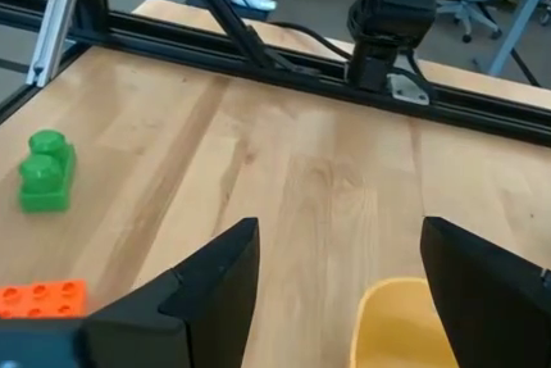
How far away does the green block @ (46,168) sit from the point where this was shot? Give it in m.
0.305 m
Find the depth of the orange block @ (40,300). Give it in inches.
9.7 in
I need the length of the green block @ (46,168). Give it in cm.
6.4 cm
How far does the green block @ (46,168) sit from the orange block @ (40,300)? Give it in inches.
4.0 in
